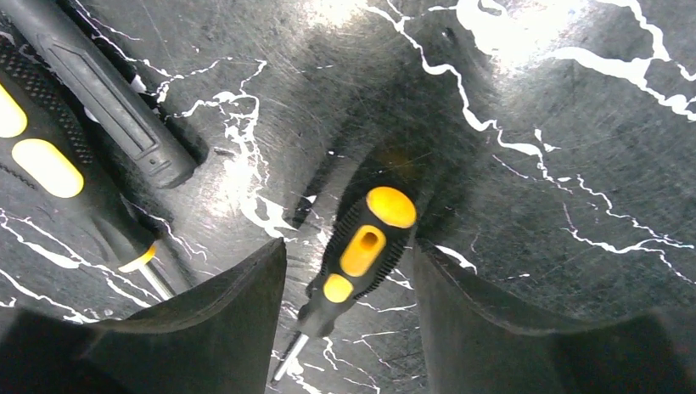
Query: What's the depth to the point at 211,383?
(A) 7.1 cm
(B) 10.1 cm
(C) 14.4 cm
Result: (A) 7.1 cm
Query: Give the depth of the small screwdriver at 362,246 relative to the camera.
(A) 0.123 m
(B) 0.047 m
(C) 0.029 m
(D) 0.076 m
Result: (A) 0.123 m
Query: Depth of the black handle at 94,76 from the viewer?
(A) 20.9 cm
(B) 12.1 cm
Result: (B) 12.1 cm
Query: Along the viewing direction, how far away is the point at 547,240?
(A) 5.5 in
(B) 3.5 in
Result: (A) 5.5 in
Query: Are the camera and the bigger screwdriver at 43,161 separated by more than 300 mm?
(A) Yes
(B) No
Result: (B) No
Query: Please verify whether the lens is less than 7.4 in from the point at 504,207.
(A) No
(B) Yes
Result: (B) Yes
